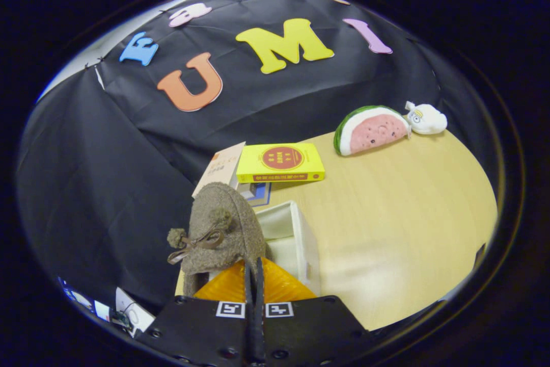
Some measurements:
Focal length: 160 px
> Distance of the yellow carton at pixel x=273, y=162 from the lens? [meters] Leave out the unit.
0.496
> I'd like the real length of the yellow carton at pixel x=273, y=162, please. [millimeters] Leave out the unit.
259
